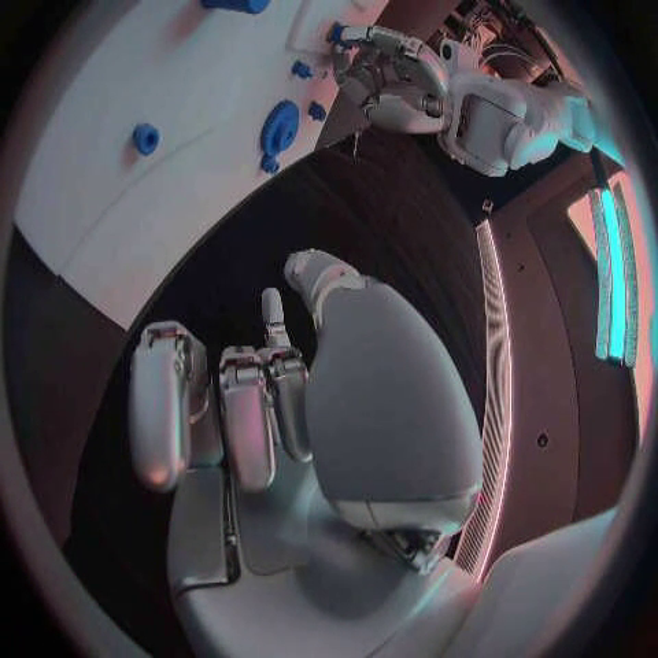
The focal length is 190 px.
Camera-to-pixel (417, 209) range in centimetres? Format: JSON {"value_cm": 113.9}
If you measured straight from pixel (465, 369) to pixel (376, 167) with a ruler, what would you get in centimetres? Format: JSON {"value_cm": 129.7}
how far is pixel (437, 202) from pixel (417, 209) in real life
In centimetres, please. Format: JSON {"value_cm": 47.3}
closer one? pixel (210, 144) / pixel (376, 167)
Format: JSON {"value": "pixel (210, 144)"}
Quick one: depth of pixel (465, 369) in centimetres? Format: JSON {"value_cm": 110.9}
